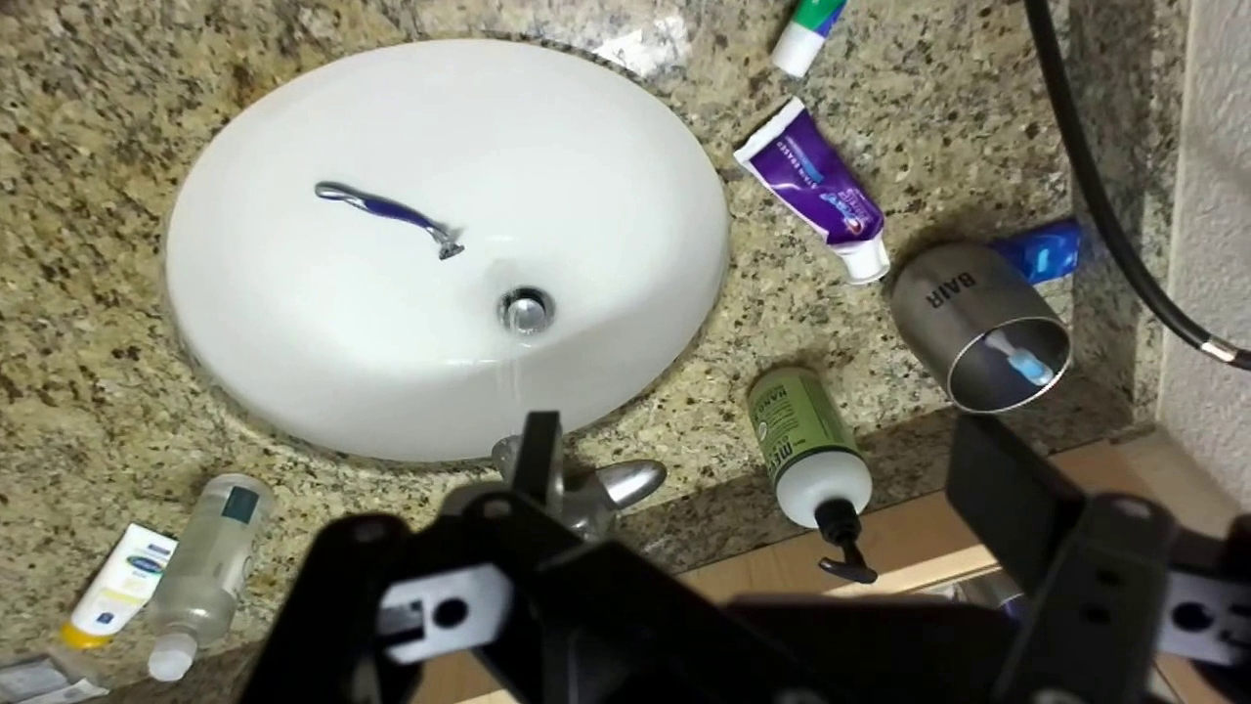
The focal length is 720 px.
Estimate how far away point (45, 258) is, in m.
0.475
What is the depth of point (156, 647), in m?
0.496
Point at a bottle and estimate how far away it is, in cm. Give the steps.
Position in the image: (801, 421)
Edges: (774, 491), (863, 461)
Apparent size = √((863 − 774)² + (491 − 461)²) = 94 px
True size ≈ 6.6 cm
Depth = focal length × true size ÷ apparent size = 720 × 6.6 ÷ 94 = 50.6 cm
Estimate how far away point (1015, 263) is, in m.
0.520
